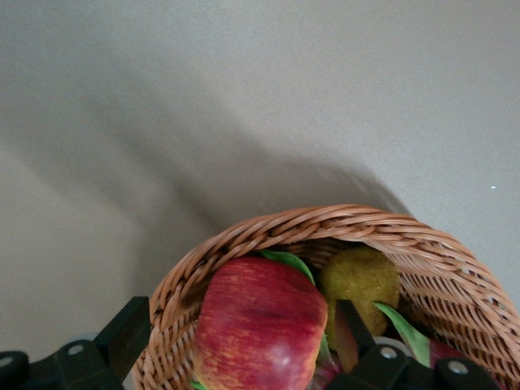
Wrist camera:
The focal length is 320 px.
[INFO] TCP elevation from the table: 0.079 m.
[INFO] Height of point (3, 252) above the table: 0.000 m.
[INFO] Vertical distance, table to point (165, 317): 0.067 m.
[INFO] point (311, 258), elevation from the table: 0.021 m.
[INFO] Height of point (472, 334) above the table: 0.055 m.
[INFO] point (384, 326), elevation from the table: 0.047 m.
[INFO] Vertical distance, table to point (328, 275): 0.036 m.
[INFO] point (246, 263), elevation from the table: 0.063 m.
